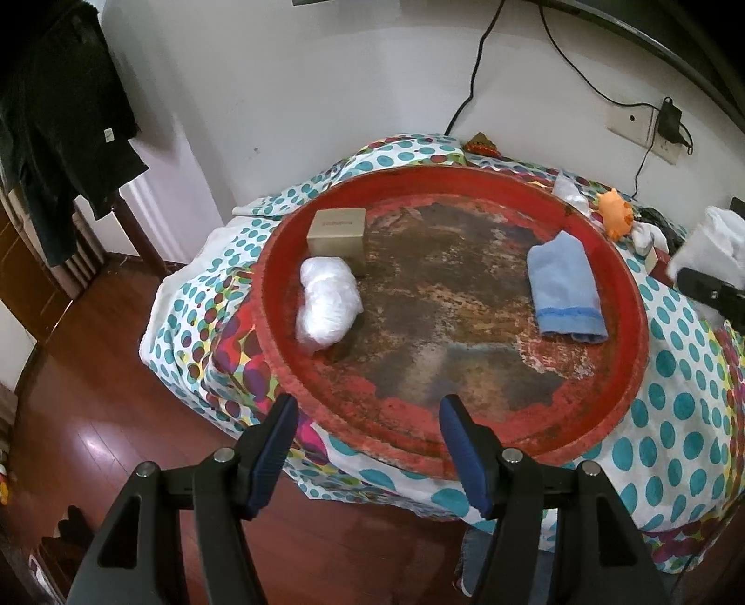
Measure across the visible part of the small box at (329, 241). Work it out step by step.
True size: about 4.5 cm
Edge pixels: (306, 241), (363, 243)
Size in pixels = sqrt((363 - 306)^2 + (243 - 241)^2) = 57 px
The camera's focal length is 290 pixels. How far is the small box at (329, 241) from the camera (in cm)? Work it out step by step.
Depth = focal length * true size / size in pixels = 290 * 4.5 / 57 = 22.9 cm
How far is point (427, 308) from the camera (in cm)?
21.7
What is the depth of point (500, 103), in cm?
33.9
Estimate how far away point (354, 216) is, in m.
0.226
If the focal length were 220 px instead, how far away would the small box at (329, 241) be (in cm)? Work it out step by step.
Depth = focal length * true size / size in pixels = 220 * 4.5 / 57 = 17.4 cm
